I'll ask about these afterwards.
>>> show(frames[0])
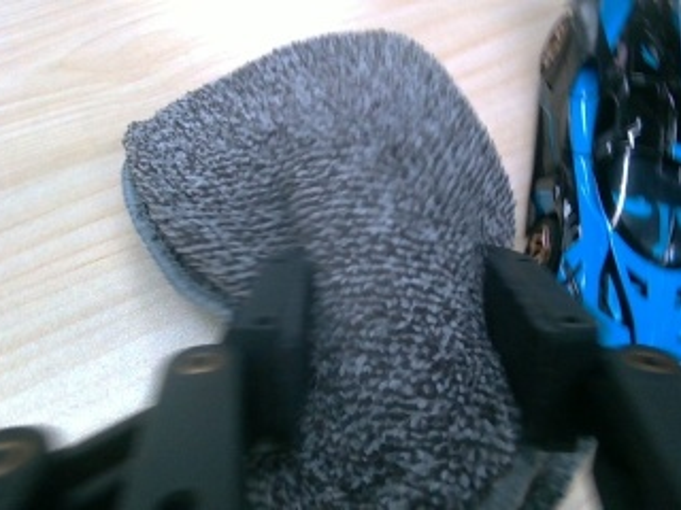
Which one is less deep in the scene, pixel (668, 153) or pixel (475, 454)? Of the two, pixel (668, 153) and pixel (475, 454), the one nearest the camera is pixel (475, 454).
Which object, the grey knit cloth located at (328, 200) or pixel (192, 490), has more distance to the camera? Between the grey knit cloth located at (328, 200) and pixel (192, 490), the greater distance from the camera belongs to the grey knit cloth located at (328, 200).
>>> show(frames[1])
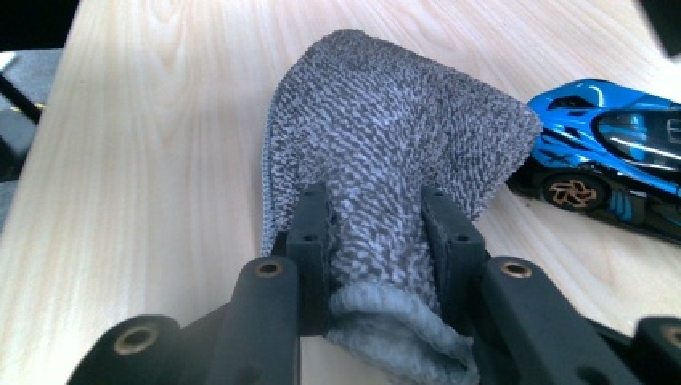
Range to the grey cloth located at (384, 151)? Seen from the camera, the grey cloth located at (384, 151) lies at a depth of 9.8 centimeters.
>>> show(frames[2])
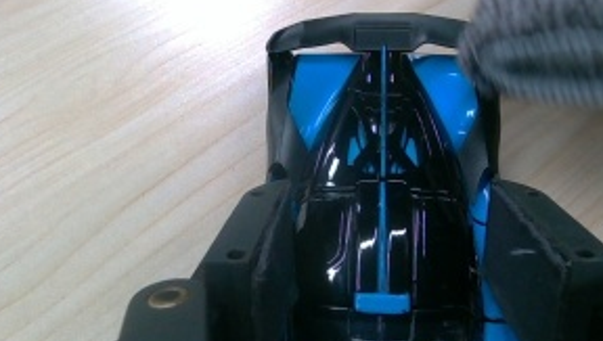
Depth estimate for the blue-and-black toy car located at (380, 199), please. The blue-and-black toy car located at (380, 199) has a depth from the camera of 9.2 centimeters.
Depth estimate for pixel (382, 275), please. The z-distance from the camera to pixel (382, 275) is 8.5 centimeters.
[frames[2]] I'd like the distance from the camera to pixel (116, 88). Measured from the camera, pixel (116, 88) is 18.0 centimeters away.
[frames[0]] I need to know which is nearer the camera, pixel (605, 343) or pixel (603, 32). Of pixel (605, 343) and pixel (603, 32), the one in front from the camera's view is pixel (605, 343).
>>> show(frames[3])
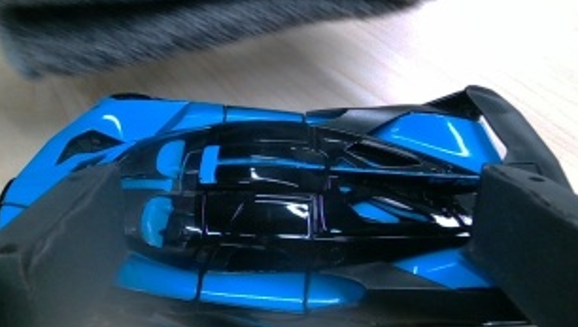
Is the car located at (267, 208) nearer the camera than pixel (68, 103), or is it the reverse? Of the car located at (267, 208) and pixel (68, 103), the shallower in depth is the car located at (267, 208).
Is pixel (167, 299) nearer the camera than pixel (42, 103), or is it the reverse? For pixel (167, 299) versus pixel (42, 103), closer to the camera is pixel (167, 299).
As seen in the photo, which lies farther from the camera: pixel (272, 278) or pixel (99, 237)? Looking at pixel (272, 278) and pixel (99, 237), the one further back is pixel (272, 278).
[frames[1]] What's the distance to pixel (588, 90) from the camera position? The photo places pixel (588, 90) at a depth of 16.4 centimeters.
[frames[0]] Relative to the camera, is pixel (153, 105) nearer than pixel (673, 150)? No.
